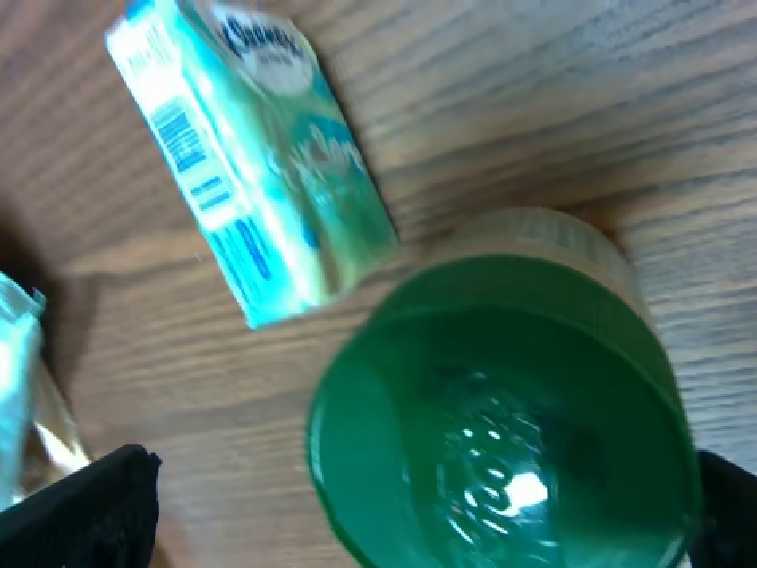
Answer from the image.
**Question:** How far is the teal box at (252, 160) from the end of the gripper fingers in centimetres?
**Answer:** 7.6 centimetres

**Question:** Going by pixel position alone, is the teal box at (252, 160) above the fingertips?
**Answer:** yes

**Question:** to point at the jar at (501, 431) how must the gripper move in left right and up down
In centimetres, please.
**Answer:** right 1.1 centimetres and up 1.8 centimetres

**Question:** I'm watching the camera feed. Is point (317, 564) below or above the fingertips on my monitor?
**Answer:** below

